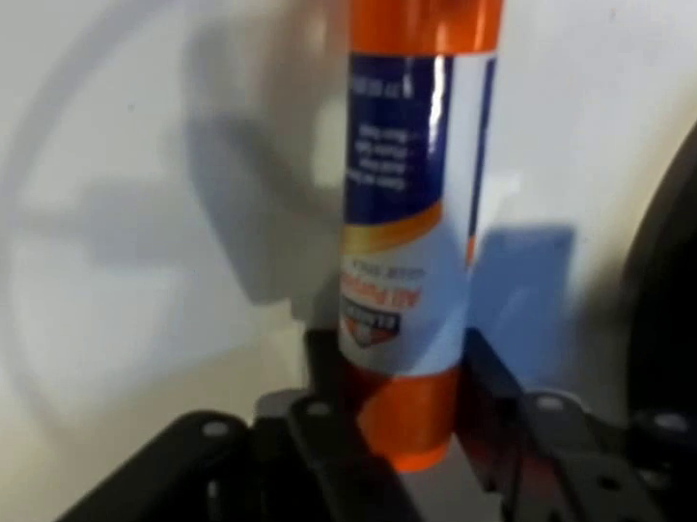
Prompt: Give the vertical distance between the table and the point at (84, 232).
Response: Its height is 0mm.

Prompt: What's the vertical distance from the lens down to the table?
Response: The camera is at 145mm.

